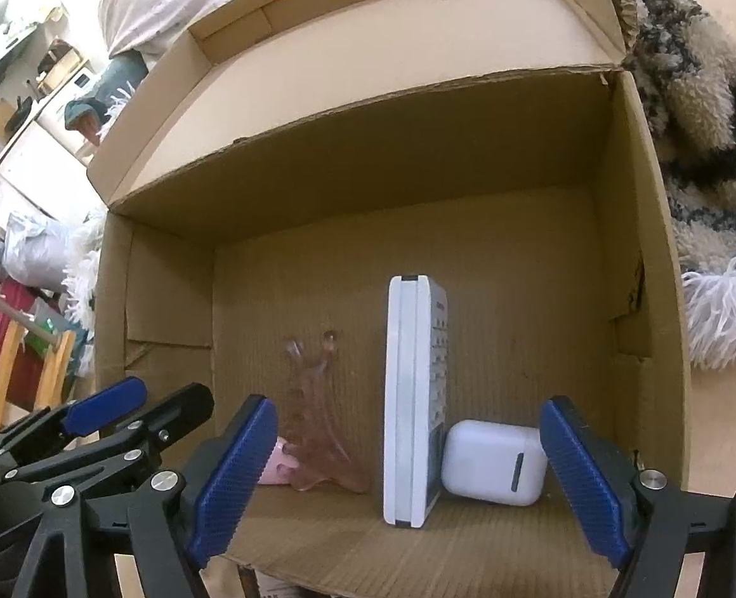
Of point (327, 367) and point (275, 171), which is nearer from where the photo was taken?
point (275, 171)

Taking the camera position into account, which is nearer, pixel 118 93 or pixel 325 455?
pixel 325 455

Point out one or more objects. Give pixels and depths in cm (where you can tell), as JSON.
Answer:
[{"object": "white remote", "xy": [415, 397], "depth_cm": 16.9}, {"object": "shaggy patterned rug", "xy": [732, 162], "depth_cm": 13.9}, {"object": "white earbud case", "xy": [494, 464], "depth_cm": 17.0}, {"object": "pink cloud-shaped case", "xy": [275, 470]}, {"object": "open cardboard box", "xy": [643, 251], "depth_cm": 10.6}]

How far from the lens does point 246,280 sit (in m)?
0.272

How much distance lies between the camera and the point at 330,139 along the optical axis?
0.153m

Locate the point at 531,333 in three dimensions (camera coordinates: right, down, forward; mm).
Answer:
(84, 18, 189)

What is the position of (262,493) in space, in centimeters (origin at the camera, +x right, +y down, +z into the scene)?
(-6.8, 12.0, 21.6)

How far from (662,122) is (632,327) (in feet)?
0.445

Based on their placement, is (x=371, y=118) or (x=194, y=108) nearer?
(x=371, y=118)

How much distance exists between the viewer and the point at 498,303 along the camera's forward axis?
0.198 meters

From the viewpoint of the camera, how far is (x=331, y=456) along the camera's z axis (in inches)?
8.62

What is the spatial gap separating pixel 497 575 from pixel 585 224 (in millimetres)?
175

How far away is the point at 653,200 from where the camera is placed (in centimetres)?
9.1

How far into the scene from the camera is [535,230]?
0.195 m

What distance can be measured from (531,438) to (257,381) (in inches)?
7.04

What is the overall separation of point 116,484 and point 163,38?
56.7 centimetres

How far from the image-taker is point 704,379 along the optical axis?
0.153m

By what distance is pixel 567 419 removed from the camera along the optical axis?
0.091m
